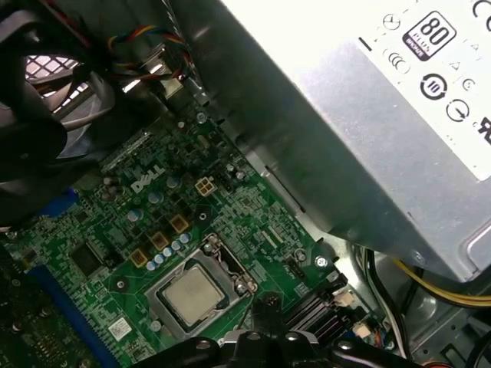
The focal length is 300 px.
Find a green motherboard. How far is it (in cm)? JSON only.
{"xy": [174, 233], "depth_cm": 21.2}
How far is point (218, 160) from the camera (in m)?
0.217
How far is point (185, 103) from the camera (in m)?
0.216
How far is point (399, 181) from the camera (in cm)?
7.4
